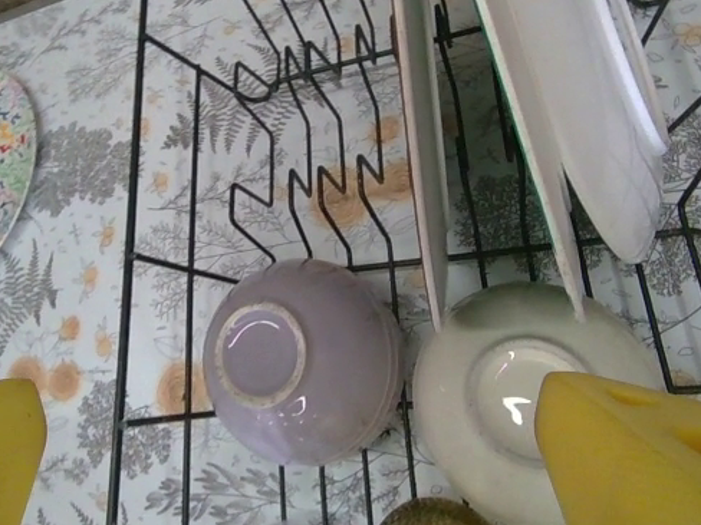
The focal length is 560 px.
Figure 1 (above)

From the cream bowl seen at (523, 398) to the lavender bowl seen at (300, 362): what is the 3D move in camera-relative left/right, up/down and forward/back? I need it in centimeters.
left 8.9, up 0.3, forward 3.9
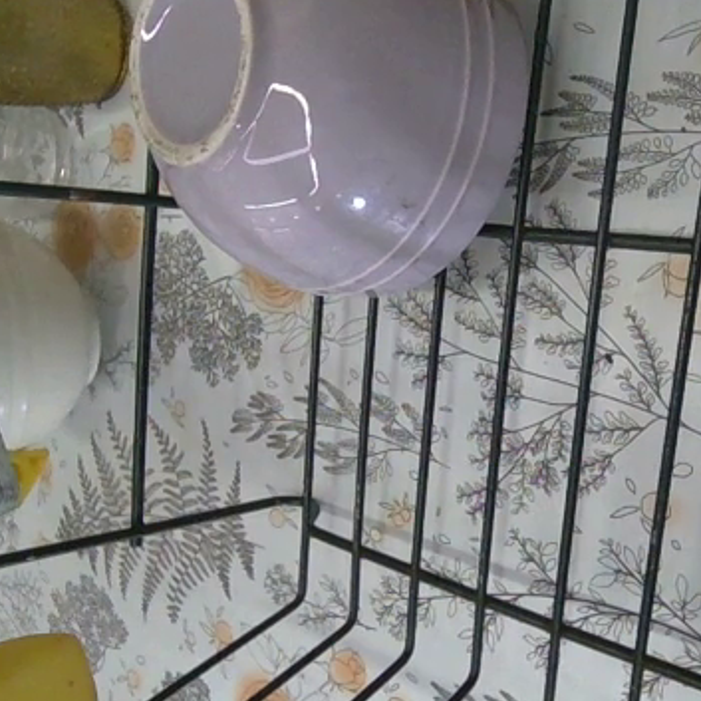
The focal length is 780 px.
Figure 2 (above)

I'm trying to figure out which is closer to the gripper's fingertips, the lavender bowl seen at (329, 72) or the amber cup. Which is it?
lavender bowl
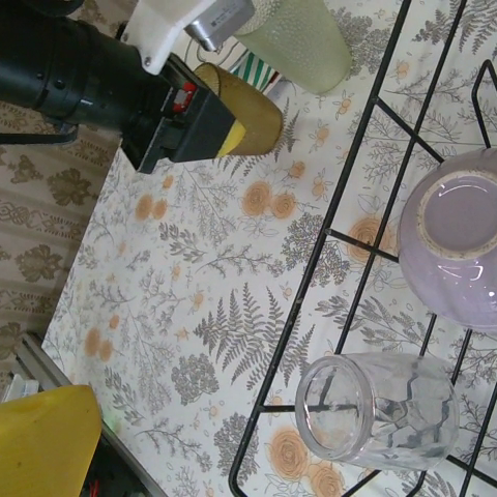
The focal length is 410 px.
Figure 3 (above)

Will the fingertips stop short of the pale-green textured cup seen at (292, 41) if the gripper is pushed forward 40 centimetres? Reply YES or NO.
NO
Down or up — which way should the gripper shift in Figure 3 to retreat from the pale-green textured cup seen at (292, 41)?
down
